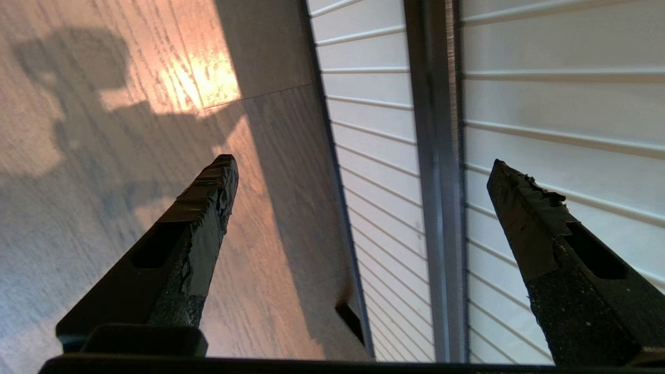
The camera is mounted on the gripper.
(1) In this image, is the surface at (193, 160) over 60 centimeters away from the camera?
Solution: no
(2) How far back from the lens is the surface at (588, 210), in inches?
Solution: Maybe 4.4 inches.
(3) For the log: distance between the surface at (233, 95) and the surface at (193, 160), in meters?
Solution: Looks like 0.083 meters.
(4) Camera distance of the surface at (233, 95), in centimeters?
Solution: Maybe 36.3 centimeters.
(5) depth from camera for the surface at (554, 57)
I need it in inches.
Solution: It's 4.2 inches away.
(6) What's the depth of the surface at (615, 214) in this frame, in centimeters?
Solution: 10.5 centimeters or so.
